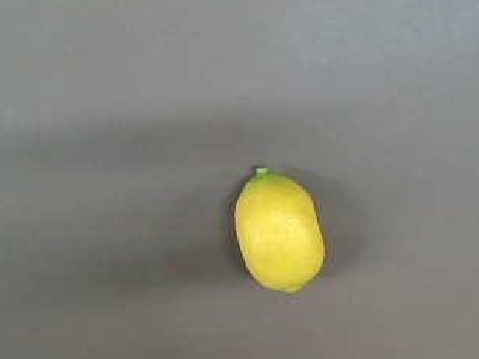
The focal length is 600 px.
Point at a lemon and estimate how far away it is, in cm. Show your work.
Pixel: (278, 231)
Edges: (261, 169), (294, 291)
Span in pixels = √((294 - 261)² + (291 - 169)²) = 126 px
Real span ≈ 9.2 cm
Distance = focal length × real span / span in pixels = 600 × 9.2 / 126 = 43.8 cm
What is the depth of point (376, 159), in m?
0.451
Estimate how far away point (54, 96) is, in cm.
43.9
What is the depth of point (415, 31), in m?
0.428
